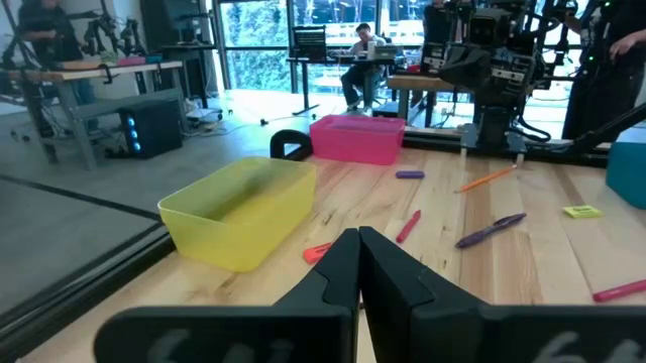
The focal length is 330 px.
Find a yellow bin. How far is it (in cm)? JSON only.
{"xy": [234, 213], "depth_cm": 47.5}
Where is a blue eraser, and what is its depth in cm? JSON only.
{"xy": [405, 174], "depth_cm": 59.1}
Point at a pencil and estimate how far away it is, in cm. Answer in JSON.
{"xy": [506, 170], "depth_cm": 60.2}
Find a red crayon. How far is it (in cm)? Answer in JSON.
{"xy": [411, 223], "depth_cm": 44.5}
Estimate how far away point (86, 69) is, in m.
2.562
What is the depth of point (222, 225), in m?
0.330
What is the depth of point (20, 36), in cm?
270.3
